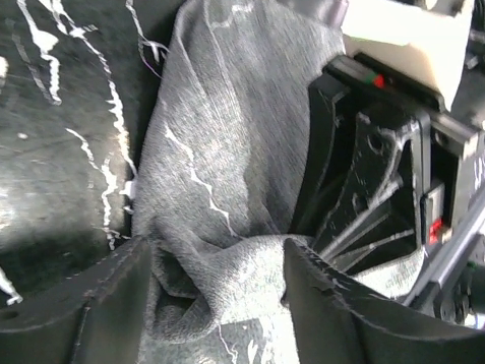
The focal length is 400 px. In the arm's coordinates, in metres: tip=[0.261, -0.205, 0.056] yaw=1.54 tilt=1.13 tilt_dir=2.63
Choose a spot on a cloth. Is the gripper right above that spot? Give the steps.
Cloth: pixel (222, 164)
Going straight down, the gripper lands at: (147, 243)
Error right in the picture ≈ 0.038 m
Error up in the picture ≈ 0.040 m
Picture right, in the arm's axes = (cos(yaw), sin(yaw)) = (cos(1.54), sin(1.54)) = (0.031, 1.000)
Picture up, in the arm's axes = (-sin(yaw), cos(yaw)) = (-1.000, 0.031)
Move = error right × picture right + error up × picture up = 0.038 × (0.031, 1.000) + 0.040 × (-1.000, 0.031) = (-0.039, 0.039) m
Goal = tip + move = (0.261, -0.205) + (-0.039, 0.039) = (0.222, -0.166) m
Length of the move = √((-0.039)² + 0.039²) = 0.055 m
Lined up (within 0.02 m)? 0.055 ≥ 0.02, so no
